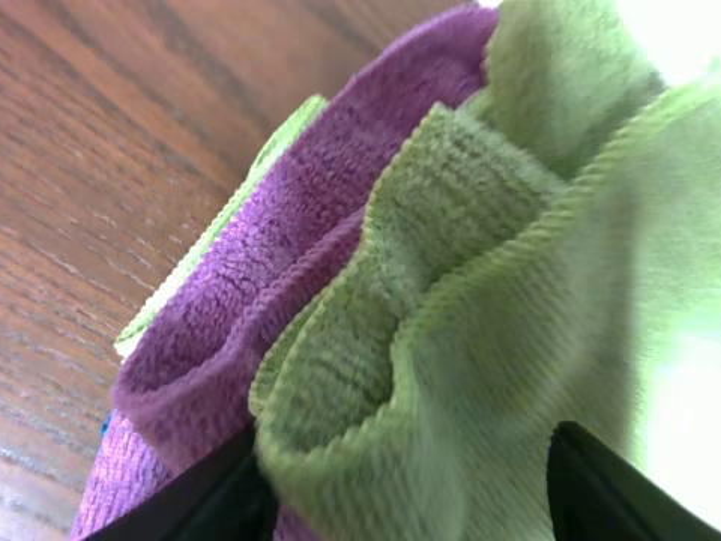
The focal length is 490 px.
pointing at the purple cloth located at [281, 250]: required horizontal and vertical move
Answer: 27 mm to the left; 30 mm up
How far past the fingertips, in the pointing direction, is the purple cloth located at [281, 250]?
Answer: about 25 mm
